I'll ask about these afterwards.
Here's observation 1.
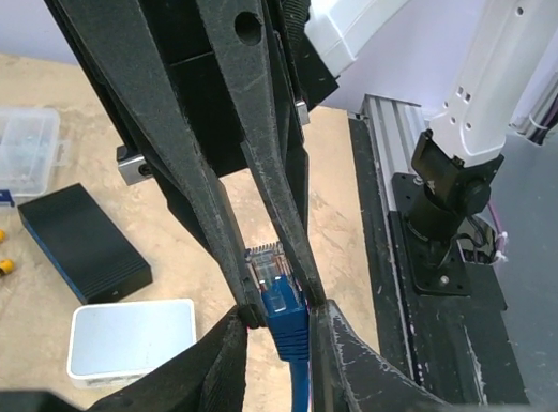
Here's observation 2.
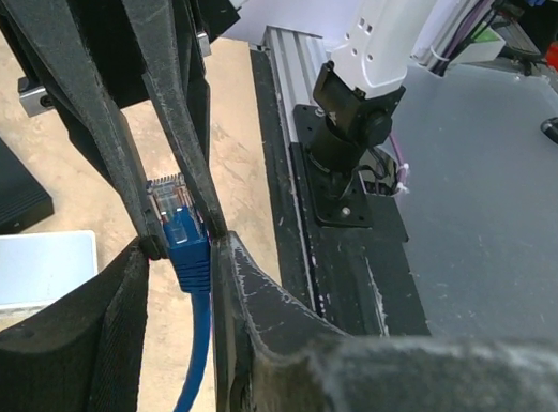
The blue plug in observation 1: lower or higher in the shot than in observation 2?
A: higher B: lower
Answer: B
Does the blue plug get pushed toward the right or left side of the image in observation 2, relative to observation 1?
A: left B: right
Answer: A
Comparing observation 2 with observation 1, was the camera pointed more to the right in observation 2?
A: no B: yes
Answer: B
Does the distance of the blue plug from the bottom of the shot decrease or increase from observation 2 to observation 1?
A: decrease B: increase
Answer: A
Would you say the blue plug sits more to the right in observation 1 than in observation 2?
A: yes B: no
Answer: A
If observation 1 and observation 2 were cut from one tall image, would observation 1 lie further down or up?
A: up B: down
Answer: A
